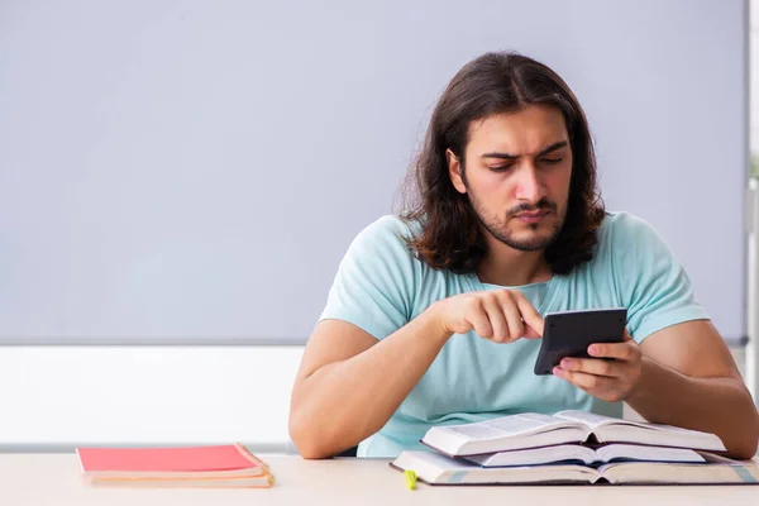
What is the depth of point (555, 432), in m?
2.092
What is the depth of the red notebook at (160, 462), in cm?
208.4
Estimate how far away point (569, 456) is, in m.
2.077
